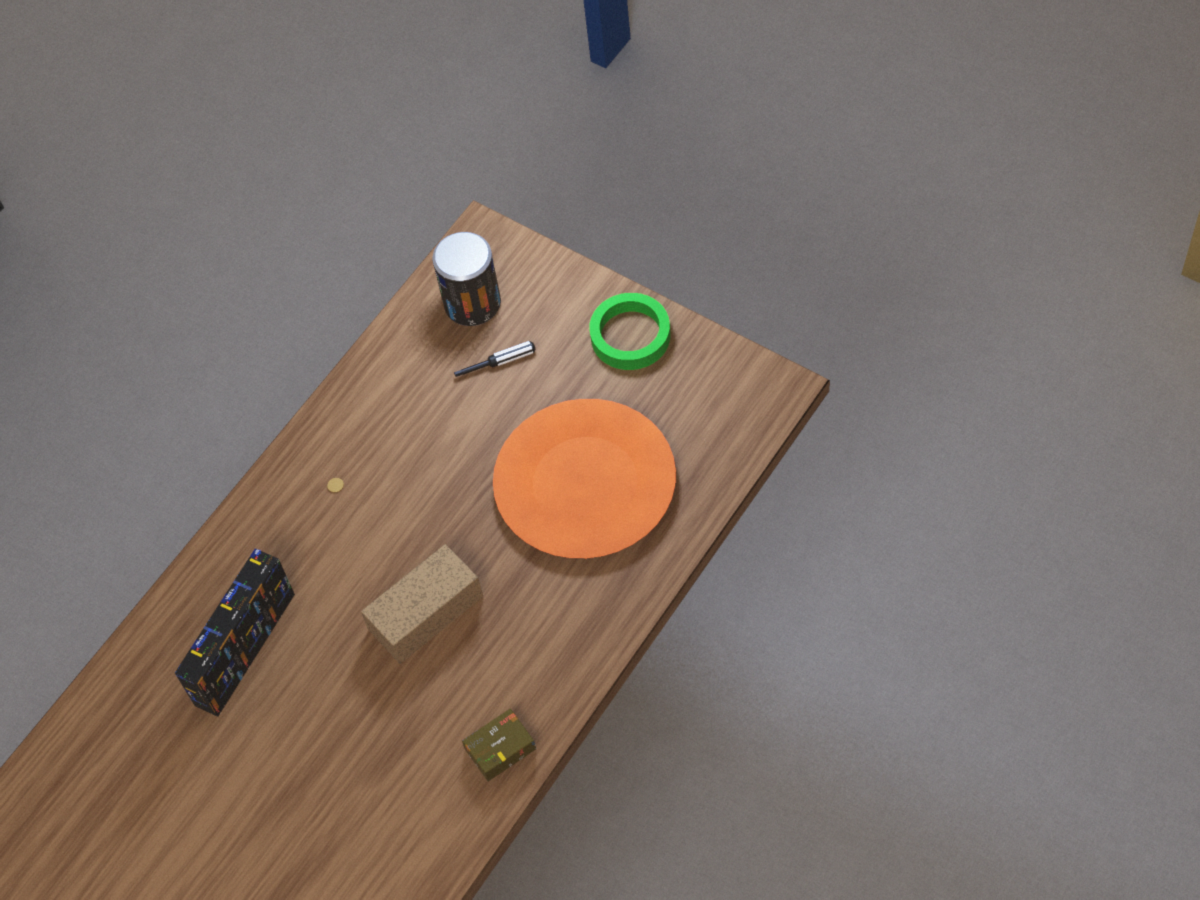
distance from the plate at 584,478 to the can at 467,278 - 0.29 m.
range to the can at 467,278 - 2.57 m.
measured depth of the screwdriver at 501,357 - 2.62 m.
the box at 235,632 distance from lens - 2.37 m.
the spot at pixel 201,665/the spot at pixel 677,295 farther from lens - The spot at pixel 677,295.
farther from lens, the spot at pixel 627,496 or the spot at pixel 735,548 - The spot at pixel 735,548.
